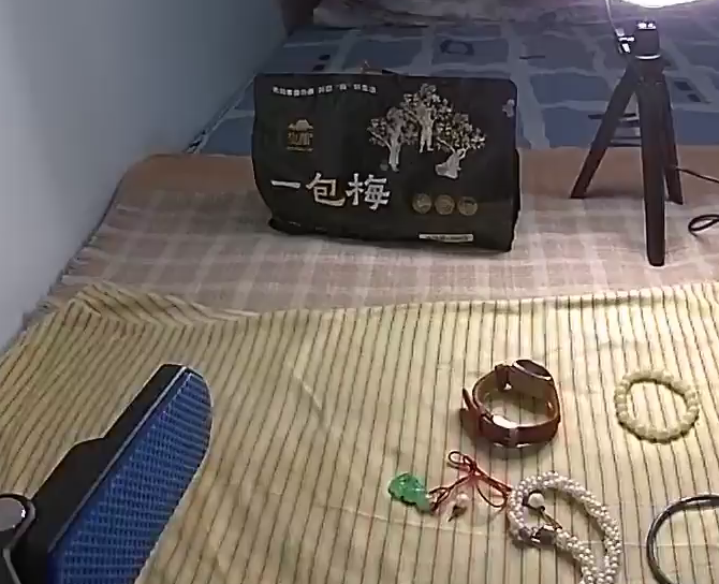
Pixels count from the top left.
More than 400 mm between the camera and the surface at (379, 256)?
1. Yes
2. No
1
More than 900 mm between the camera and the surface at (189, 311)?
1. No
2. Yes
1
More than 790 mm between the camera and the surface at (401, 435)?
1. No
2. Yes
1
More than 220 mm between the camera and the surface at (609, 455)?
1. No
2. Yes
2
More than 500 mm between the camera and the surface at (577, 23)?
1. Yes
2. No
1
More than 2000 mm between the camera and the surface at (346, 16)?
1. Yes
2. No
2
